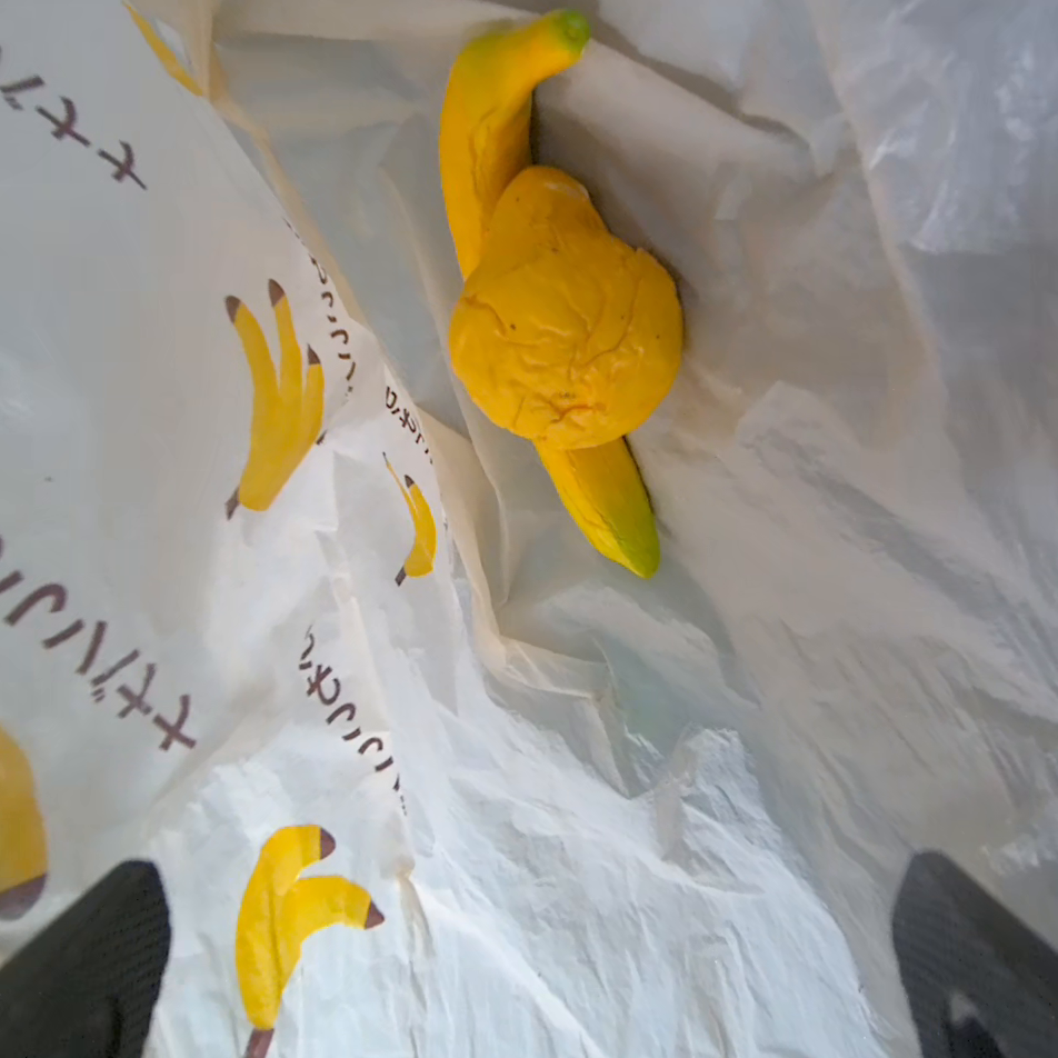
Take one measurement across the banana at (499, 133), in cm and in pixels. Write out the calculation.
Real size ≈ 3.0 cm
Edges: (442, 107), (531, 149)
Size in pixels = √((531 − 442)² + (149 − 107)²) = 98 px
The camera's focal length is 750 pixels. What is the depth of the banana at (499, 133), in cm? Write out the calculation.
Depth = focal length × real size / size in pixels = 750 × 3.0 / 98 = 23.0 cm
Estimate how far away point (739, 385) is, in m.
0.21
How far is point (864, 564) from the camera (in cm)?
19.7
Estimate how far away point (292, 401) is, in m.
0.21
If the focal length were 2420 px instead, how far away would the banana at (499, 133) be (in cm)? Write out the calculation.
Depth = focal length × real size / size in pixels = 2420 × 3.0 / 98 = 74.1 cm
